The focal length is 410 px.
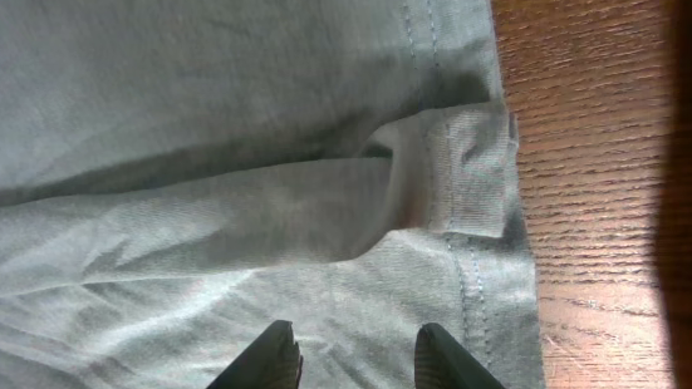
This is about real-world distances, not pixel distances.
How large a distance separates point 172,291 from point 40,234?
5.3 cm

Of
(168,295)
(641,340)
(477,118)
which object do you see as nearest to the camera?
(477,118)

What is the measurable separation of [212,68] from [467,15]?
73 mm

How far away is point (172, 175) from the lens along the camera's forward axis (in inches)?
5.36

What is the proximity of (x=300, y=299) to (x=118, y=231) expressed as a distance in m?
0.07

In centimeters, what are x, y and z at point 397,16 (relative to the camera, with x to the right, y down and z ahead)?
(1.3, -4.6, 10.5)

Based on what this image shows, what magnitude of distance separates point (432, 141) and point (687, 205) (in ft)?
0.24

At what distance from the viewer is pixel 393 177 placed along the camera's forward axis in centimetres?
11.4

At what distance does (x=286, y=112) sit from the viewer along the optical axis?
0.396 ft

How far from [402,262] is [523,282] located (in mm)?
36

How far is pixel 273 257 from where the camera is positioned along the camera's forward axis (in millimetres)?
133

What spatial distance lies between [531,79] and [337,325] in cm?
10.0

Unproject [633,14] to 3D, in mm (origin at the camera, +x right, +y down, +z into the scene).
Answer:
(69, -43, 95)

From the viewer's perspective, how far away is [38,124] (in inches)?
5.51

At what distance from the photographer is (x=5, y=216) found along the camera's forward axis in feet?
0.50

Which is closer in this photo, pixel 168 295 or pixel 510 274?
pixel 510 274

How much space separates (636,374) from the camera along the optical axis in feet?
0.43

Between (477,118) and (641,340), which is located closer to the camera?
(477,118)

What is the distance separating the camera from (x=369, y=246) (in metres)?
0.12

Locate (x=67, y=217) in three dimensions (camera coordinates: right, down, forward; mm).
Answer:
(-99, 8, 145)

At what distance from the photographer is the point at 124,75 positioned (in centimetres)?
12.7

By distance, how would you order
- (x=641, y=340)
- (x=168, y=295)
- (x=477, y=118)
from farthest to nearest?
(x=168, y=295), (x=641, y=340), (x=477, y=118)
